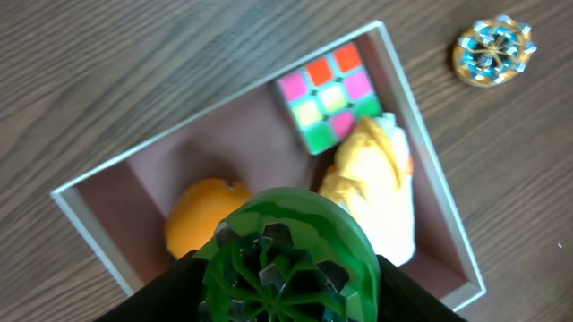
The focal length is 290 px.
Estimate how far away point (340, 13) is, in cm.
23.4
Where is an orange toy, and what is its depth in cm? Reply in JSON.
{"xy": [211, 199], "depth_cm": 19.7}
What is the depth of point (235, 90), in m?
0.23
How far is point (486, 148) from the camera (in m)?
0.28
